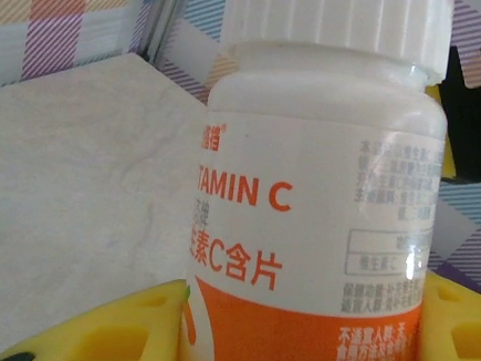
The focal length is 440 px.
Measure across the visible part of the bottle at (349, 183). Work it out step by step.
Actual size ≈ 4.1 cm
Endpoints: (201, 165), (436, 194)
Size in the image = √((436 − 201)² + (194 − 165)²) = 237 px
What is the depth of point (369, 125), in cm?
6.6
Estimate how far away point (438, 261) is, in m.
0.74
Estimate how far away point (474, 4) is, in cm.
59.1
